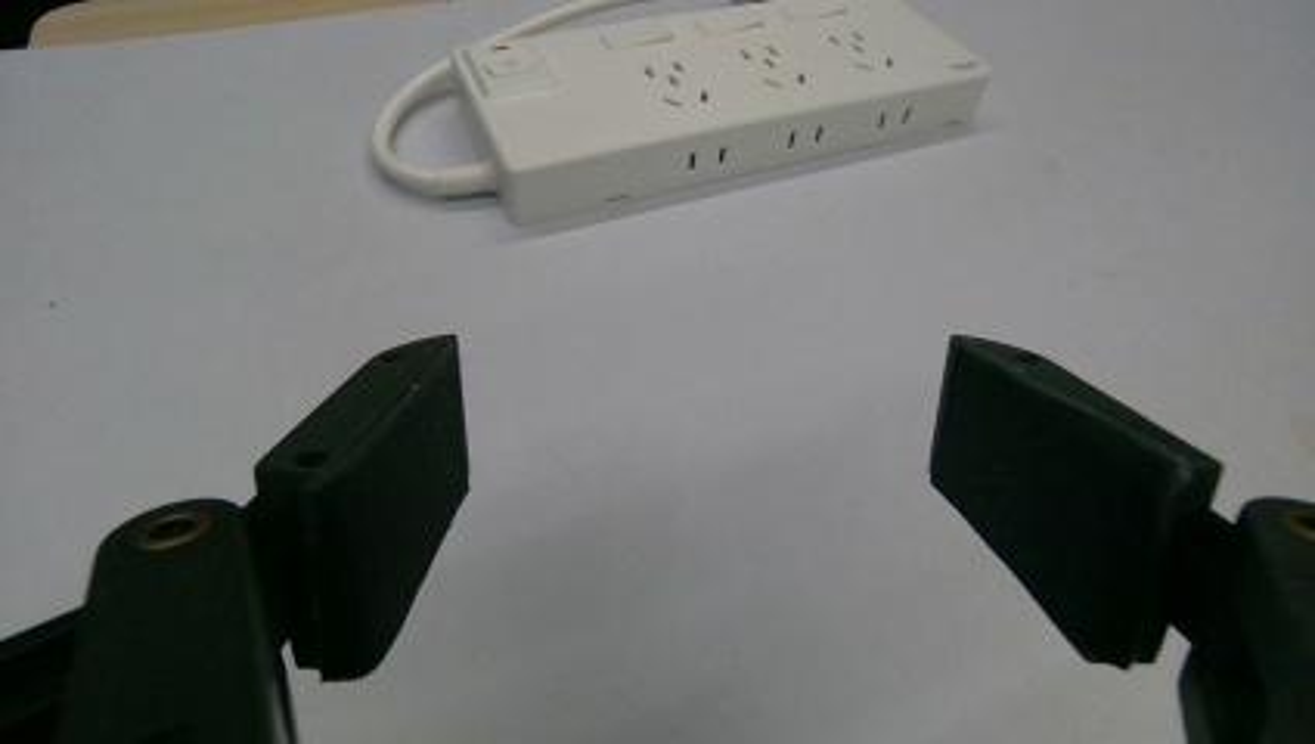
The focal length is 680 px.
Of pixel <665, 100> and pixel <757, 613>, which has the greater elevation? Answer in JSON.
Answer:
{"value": "pixel <665, 100>"}
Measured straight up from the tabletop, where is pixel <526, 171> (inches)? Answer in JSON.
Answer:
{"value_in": 0.9}
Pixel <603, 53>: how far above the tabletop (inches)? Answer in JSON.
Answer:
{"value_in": 1.0}
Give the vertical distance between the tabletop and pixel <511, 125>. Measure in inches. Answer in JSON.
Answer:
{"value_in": 0.9}
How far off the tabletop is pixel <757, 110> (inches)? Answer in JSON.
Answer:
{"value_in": 1.0}
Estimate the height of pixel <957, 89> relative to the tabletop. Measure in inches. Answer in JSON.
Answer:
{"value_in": 0.8}
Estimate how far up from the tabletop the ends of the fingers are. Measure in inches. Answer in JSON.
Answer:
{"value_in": 3.0}
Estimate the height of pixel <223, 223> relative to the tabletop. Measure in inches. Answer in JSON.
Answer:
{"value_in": 0.0}
